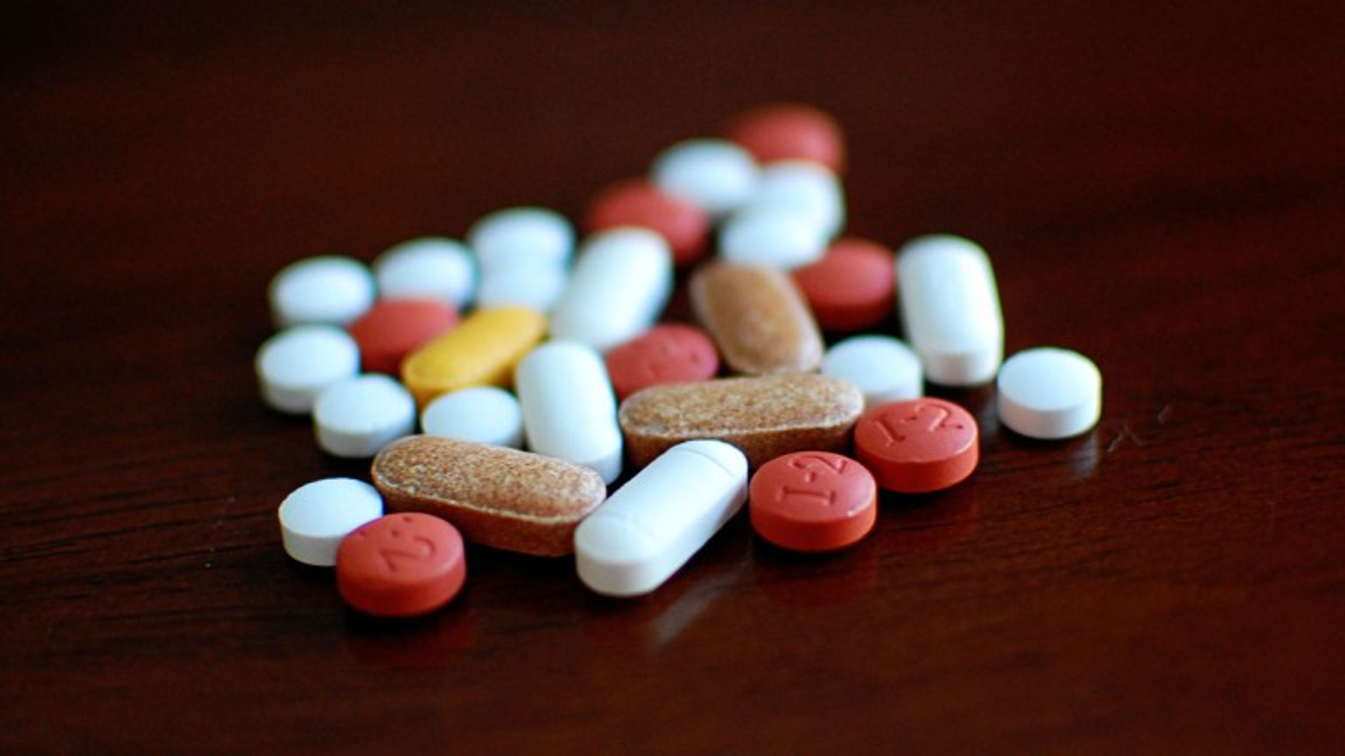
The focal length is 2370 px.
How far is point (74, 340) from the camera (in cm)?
21.1
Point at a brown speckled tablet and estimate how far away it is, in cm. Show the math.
Pixel: (743, 415)
Edges: (620, 420), (862, 410)
Apparent span = √((862 - 620)² + (420 - 410)²) = 242 px
True span ≈ 1.9 cm
Depth = focal length × true span / apparent span = 2370 × 1.9 / 242 = 18.6 cm
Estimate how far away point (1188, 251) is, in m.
0.211
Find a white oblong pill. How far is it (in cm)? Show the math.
Pixel: (661, 518)
Edges: (584, 581), (741, 452)
Apparent span = √((741 - 584)² + (581 - 452)²) = 203 px
True span ≈ 1.5 cm
Depth = focal length × true span / apparent span = 2370 × 1.5 / 203 = 17.5 cm
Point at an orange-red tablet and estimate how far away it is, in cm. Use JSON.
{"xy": [813, 501], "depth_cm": 17.4}
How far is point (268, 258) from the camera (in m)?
0.225
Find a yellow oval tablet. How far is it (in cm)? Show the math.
Pixel: (473, 352)
Edges: (407, 385), (545, 317)
Apparent span = √((545 - 407)² + (385 - 317)²) = 154 px
True span ≈ 1.3 cm
Depth = focal length × true span / apparent span = 2370 × 1.3 / 154 = 20.0 cm
